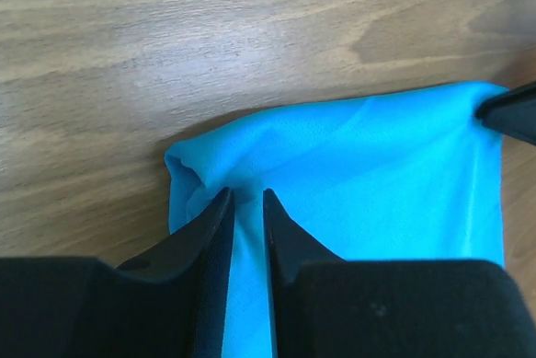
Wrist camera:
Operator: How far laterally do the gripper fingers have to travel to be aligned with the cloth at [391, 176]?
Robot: right: 7.9cm
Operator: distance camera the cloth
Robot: 20.2cm
